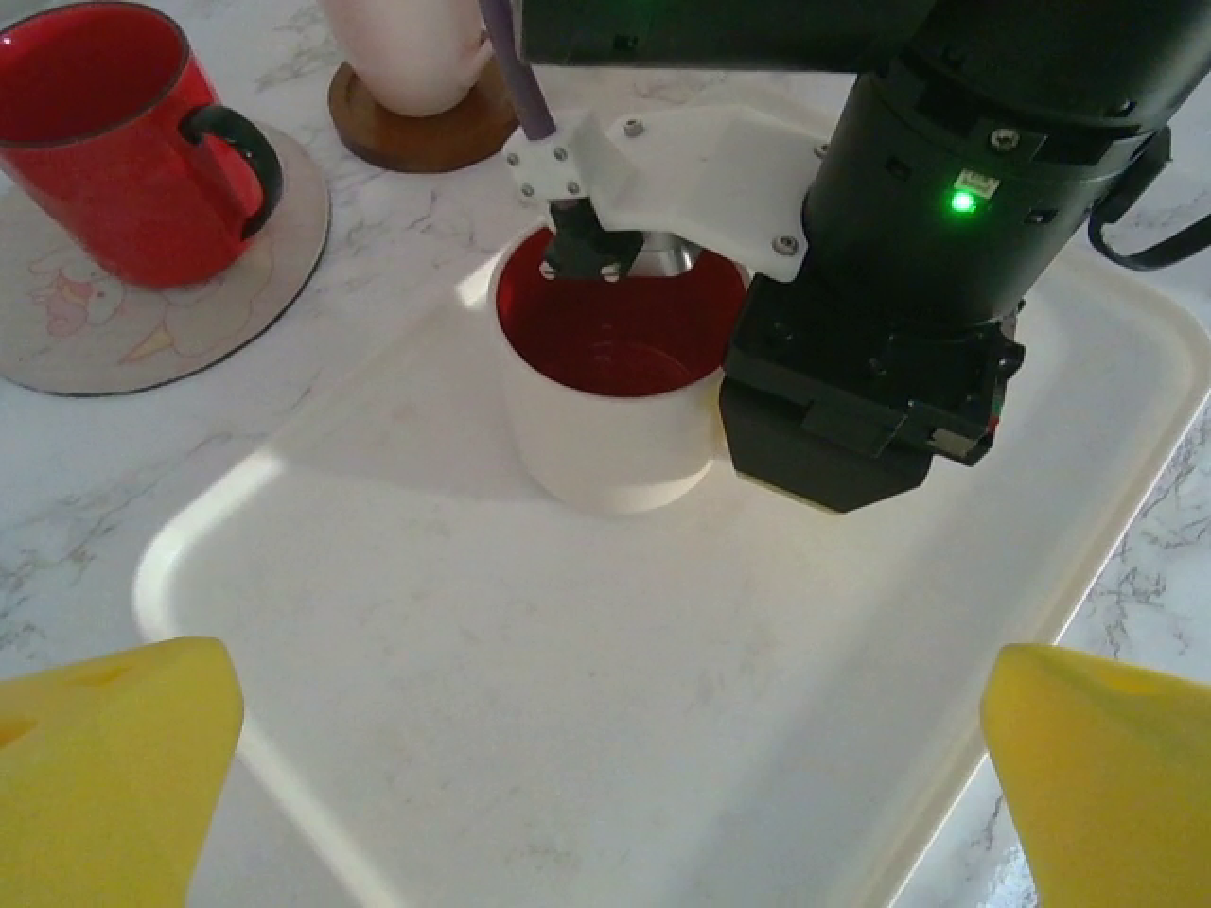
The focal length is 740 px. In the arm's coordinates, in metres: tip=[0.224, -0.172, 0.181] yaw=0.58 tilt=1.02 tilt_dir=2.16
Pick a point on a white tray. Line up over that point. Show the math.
White tray: at (523, 700)
Going straight down, the gripper lands at: (615, 786)
Error right in the image ≈ -0.032 m
Error up in the image ≈ 0.027 m
Image right, in the arm's axes = (cos(yaw), sin(yaw)) = (cos(0.58), sin(0.58)) = (0.836, 0.548)
Image up, in the arm's axes = (-sin(yaw), cos(yaw)) = (-0.548, 0.836)
Move = error right × image right + error up × image up = -0.032 × (0.836, 0.548) + 0.027 × (-0.548, 0.836) = (-0.042, 0.005) m
New position = tip + move = (0.224, -0.172) + (-0.042, 0.005) = (0.182, -0.167) m
Distance to move = √((-0.042)² + 0.005²) = 0.042 m
Lined up to begin with (within 0.02 m)? 0.042 ≥ 0.02, so no
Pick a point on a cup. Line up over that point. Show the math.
Cup: at (120, 140)
Going straight down, the gripper lands at: (615, 786)
Error right in the image ≈ -0.186 m
Error up in the image ≈ 0.212 m
Image right, in the arm's axes = (cos(yaw), sin(yaw)) = (cos(0.58), sin(0.58)) = (0.836, 0.548)
Image up, in the arm's axes = (-sin(yaw), cos(yaw)) = (-0.548, 0.836)
Move = error right × image right + error up × image up = -0.186 × (0.836, 0.548) + 0.212 × (-0.548, 0.836) = (-0.272, 0.075) m
New position = tip + move = (0.224, -0.172) + (-0.272, 0.075) = (-0.048, -0.097) m
Distance to move = √((-0.272)² + 0.075²) = 0.282 m
Lined up to begin with (within 0.02 m)? 0.282 ≥ 0.02, so no
